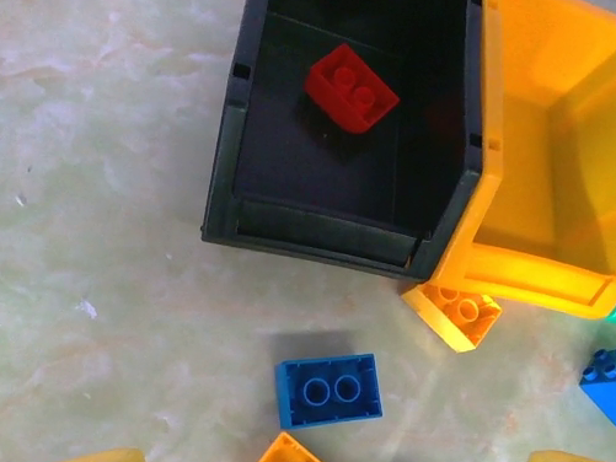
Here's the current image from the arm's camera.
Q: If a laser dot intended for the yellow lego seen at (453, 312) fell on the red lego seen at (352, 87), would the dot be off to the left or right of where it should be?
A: left
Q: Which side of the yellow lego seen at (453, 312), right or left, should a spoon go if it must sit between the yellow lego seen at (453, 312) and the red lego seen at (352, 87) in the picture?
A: left
